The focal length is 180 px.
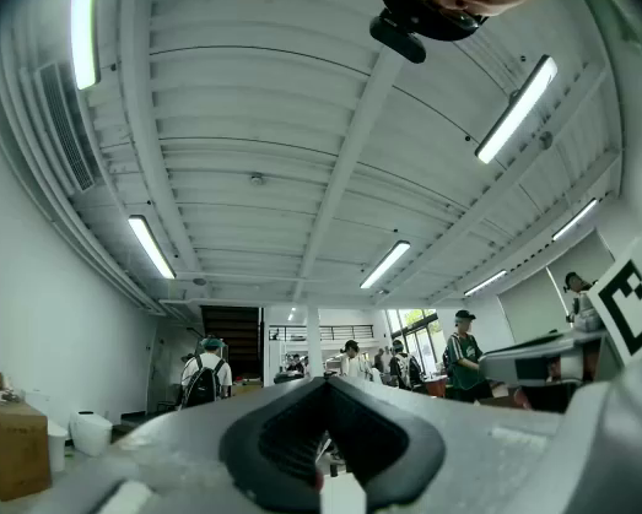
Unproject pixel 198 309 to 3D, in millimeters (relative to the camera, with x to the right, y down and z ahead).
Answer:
(-2608, 1055, 3388)

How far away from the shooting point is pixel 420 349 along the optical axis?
540.9 centimetres

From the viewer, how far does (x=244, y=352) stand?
3907 millimetres

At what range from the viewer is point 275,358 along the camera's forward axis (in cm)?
349.6

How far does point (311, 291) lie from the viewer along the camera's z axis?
3702mm

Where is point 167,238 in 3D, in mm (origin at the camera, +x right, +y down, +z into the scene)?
(-1984, -295, 2025)

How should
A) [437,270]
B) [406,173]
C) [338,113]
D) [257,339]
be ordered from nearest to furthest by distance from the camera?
1. [338,113]
2. [406,173]
3. [437,270]
4. [257,339]

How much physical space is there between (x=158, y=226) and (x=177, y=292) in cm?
183.7

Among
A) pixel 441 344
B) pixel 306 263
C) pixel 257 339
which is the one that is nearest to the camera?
pixel 306 263

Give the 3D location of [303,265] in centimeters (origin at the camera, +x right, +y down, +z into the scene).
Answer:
(-24.7, 12.2, 265.6)

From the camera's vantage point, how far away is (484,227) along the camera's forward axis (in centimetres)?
240.5

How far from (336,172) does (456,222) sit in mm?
1901

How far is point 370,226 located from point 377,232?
0.175 m

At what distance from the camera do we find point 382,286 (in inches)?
147.39

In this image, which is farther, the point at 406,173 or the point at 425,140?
the point at 406,173

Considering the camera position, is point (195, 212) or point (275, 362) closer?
point (195, 212)

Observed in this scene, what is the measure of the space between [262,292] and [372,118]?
3176mm

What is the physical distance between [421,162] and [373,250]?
4.685 ft

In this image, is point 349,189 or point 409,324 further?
point 409,324

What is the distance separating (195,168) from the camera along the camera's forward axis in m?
1.474

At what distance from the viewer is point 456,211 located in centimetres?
215.2

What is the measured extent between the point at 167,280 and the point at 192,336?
1.846 m

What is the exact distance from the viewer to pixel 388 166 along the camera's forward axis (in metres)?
1.682
